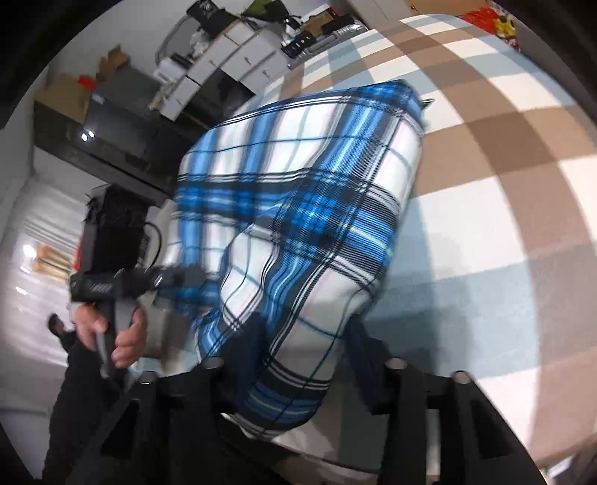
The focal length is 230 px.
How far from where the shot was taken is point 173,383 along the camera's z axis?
0.067m

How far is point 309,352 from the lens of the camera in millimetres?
119

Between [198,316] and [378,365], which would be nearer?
[378,365]

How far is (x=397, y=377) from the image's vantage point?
68 mm

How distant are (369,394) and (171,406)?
0.073m

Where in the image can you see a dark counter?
[119, 127]

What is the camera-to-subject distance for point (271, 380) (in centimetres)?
11.7

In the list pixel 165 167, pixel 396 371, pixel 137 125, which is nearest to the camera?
pixel 396 371

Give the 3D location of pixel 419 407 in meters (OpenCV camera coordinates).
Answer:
(0.034, 0.044, 0.051)

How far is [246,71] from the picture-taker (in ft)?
3.425

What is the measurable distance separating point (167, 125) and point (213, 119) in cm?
38.8

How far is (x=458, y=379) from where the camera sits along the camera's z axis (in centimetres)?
6.1

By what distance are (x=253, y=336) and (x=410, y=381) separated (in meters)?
0.068

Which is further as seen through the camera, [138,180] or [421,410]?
[138,180]

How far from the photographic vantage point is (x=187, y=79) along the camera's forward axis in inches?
39.75

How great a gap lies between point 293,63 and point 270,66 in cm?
29.7

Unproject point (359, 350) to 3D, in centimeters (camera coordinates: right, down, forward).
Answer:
(2.2, 3.9, 8.8)

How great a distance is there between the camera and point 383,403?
2.39 inches
